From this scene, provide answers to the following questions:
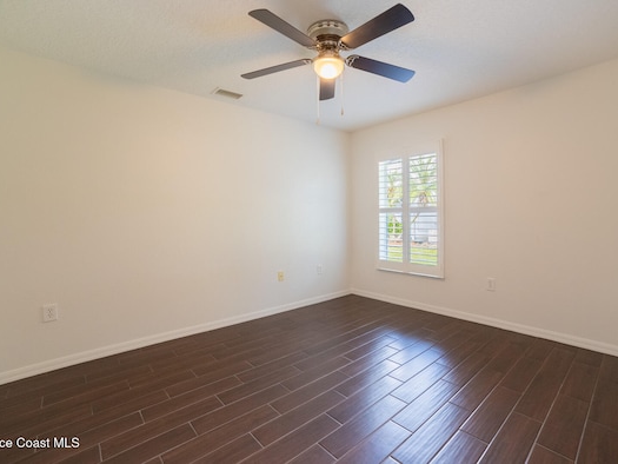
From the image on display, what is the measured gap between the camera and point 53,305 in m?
2.36

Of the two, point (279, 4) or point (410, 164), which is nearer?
point (279, 4)

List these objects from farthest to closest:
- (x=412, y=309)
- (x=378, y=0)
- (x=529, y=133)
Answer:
(x=412, y=309), (x=529, y=133), (x=378, y=0)

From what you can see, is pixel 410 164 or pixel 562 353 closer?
pixel 562 353

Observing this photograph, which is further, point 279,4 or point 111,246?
point 111,246

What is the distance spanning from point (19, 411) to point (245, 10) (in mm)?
2818

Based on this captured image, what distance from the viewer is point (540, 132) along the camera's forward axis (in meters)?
2.85

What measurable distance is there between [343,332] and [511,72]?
2.83 metres

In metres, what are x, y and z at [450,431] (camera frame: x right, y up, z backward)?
(0.77, -1.08, -1.64)

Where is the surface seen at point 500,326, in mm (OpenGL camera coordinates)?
(1976, -978, -3118)

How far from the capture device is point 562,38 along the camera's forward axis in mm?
2148

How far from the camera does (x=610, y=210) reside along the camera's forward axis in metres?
2.50

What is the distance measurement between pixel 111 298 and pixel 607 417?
3.58m

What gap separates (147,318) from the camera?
2.81 meters

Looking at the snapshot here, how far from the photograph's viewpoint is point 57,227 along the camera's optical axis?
2.39m

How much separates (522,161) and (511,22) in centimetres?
144

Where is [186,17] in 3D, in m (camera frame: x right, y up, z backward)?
(-0.77, 1.35, -1.89)

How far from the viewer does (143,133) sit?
278cm

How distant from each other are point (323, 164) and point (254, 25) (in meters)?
2.34

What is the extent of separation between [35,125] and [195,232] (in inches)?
57.9

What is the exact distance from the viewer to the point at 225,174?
10.8 feet

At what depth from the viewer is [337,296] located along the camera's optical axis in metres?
4.40

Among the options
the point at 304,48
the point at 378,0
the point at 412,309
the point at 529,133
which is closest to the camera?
the point at 378,0
